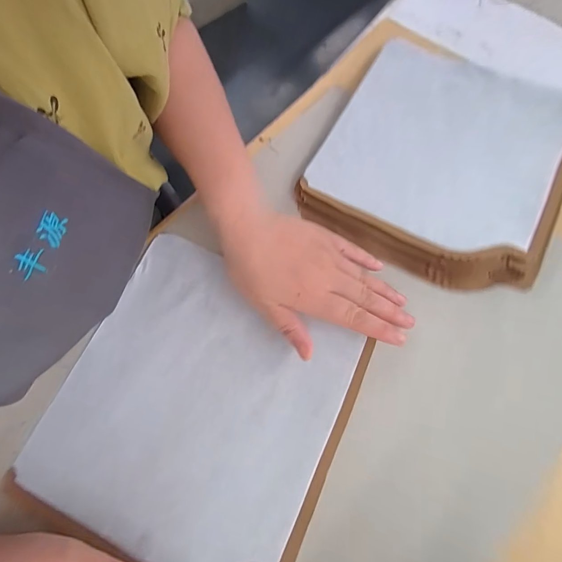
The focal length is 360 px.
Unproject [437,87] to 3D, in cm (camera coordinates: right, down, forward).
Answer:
(17.0, -21.4, 39.9)

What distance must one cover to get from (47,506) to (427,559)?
0.28m

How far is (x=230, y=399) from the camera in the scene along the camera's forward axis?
294mm

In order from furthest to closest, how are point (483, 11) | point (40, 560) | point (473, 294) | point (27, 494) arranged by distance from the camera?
1. point (483, 11)
2. point (473, 294)
3. point (27, 494)
4. point (40, 560)

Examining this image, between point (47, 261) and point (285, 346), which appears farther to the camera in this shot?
point (285, 346)

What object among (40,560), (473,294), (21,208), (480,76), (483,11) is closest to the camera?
(21,208)

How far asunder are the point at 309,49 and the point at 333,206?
4.762ft

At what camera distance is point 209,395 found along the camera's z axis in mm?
294

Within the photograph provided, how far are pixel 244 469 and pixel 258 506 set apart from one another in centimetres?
2.6

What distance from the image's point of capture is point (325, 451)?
28.9 cm

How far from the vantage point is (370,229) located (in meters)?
0.34

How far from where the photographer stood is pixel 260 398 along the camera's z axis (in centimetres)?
29.6

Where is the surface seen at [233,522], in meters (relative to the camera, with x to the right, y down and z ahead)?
(-0.036, 0.175, 0.267)

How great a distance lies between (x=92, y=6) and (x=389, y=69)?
324 millimetres

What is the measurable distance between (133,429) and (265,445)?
106 millimetres

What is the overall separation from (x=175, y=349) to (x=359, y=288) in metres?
0.16

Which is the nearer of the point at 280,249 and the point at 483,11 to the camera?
the point at 280,249

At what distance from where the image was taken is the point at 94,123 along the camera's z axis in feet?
0.60

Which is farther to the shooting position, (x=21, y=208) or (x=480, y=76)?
(x=480, y=76)

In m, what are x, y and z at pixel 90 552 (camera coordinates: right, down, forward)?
(-0.122, 0.173, 0.226)

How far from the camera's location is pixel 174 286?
1.024 ft

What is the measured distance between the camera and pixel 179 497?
26.9cm

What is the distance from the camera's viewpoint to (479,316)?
340 mm
